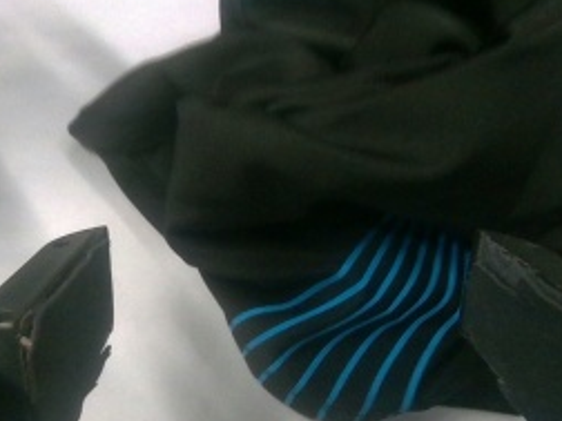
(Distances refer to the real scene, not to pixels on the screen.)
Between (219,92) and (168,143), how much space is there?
0.189ft

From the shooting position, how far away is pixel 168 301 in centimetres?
16.7

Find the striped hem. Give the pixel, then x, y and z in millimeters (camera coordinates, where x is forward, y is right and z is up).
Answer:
[357,321], at (133, 21, -30)

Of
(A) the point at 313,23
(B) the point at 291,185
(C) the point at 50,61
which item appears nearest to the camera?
(B) the point at 291,185

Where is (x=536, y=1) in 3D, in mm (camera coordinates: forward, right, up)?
(132, 65, 53)

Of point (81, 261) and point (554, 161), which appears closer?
point (81, 261)

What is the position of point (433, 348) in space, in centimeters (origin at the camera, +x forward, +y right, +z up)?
(13.8, 4.2, -3.9)

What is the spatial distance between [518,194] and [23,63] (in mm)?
248

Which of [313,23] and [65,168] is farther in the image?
[65,168]

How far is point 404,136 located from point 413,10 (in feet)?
0.218

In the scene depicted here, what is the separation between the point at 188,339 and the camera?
0.518ft

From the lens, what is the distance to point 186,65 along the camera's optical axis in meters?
0.161

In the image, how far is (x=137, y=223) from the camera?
188 mm

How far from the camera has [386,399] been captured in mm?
134

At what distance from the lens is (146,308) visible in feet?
0.539

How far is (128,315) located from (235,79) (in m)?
0.087

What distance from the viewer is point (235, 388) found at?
149 mm

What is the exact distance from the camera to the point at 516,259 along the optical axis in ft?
0.274
